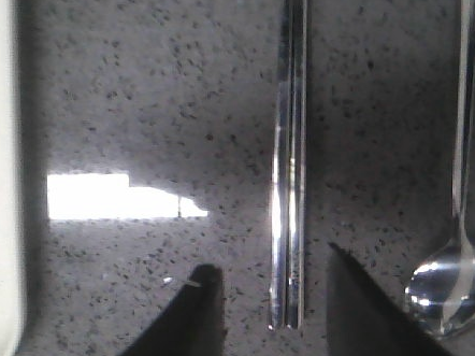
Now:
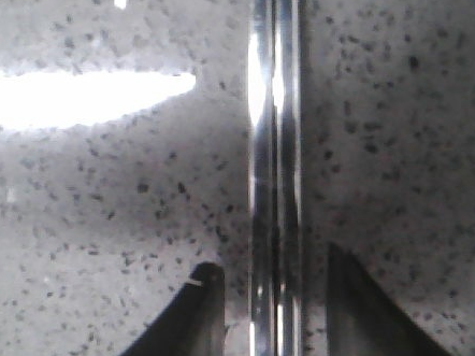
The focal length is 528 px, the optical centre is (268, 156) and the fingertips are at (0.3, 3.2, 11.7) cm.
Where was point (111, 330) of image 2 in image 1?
[178, 237]
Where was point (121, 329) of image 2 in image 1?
[185, 236]
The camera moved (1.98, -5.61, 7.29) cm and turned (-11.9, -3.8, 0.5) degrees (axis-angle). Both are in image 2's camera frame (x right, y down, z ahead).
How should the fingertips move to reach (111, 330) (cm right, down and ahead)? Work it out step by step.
In image 1: (178, 237)
Lens distortion: small
Corrected for the turn = (178, 237) rotated by (11.9, 3.8, -0.5) degrees = (215, 127)
Disparity in y = 127 - 330 = -203 px
Pixels from centre = 127 - 156 = -29 px
Depth = (focal length × move down - pixels from centre × move ahead) / disparity = (528 × (-5.61) - (-29) × 7.29) / (-203) = (-2962.08 - (-211.41)) / (-203) = -2750.67 / (-203) = 13.6 cm
Right of the camera = (x - centre x) × depth / focal length = (111 - 268) × 13.6 / 528 = -4.0 cm
Down from the camera = (y - centre y) × depth / focal length = (330 - 156) × 13.6 / 528 = 4.5 cm
From the fingertips = (right, down, depth) - fingertips = (-4.0, 4.5, 13.6) - (0.3, 3.2, 11.7) = (-4.3, 1.3, 1.9) cm
Between the fingers? maybe
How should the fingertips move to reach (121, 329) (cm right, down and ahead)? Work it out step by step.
In image 1: (185, 236)
Lens distortion: small
Corrected for the turn = (185, 236) rotated by (11.9, 3.8, -0.5) degrees = (222, 126)
Disparity in y = 126 - 329 = -203 px
Pixels from centre = 126 - 156 = -30 px
Depth = (focal length × move down - pixels from centre × move ahead) / disparity = (528 × (-5.61) - (-30) × 7.29) / (-203) = (-2962.08 - (-218.7)) / (-203) = -2743.38 / (-203) = 13.5 cm
Right of the camera = (x - centre x) × depth / focal length = (121 - 268) × 13.5 / 528 = -3.8 cm
Down from the camera = (y - centre y) × depth / focal length = (329 - 156) × 13.5 / 528 = 4.4 cm
From the fingertips = (right, down, depth) - fingertips = (-3.8, 4.4, 13.5) - (0.3, 3.2, 11.7) = (-4.1, 1.2, 1.8) cm
Between the fingers? maybe
